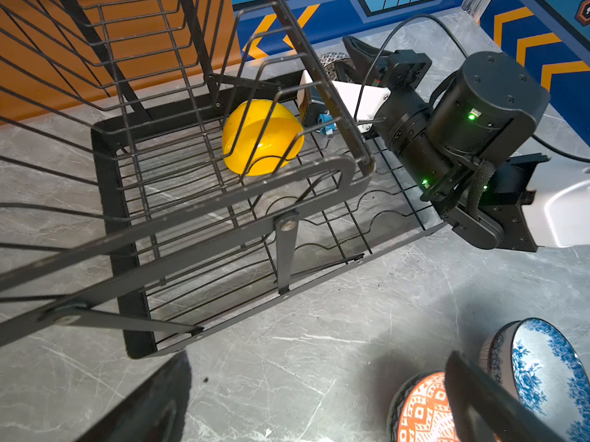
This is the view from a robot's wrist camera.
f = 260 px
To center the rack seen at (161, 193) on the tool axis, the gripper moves 22.3 cm left and 5.3 cm down.
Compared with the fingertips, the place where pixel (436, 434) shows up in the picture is lower.
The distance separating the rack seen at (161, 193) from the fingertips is 37.1 cm.
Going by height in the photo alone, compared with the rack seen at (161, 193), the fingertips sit lower.
